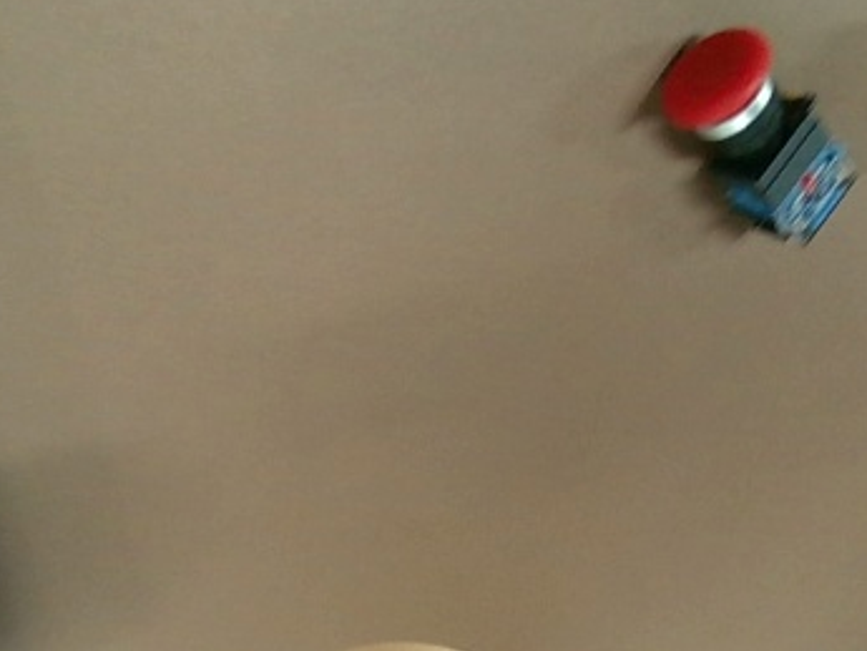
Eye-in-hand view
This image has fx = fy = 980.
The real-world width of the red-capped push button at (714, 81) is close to four centimetres.
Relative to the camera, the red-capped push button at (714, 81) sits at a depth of thirty-two centimetres.
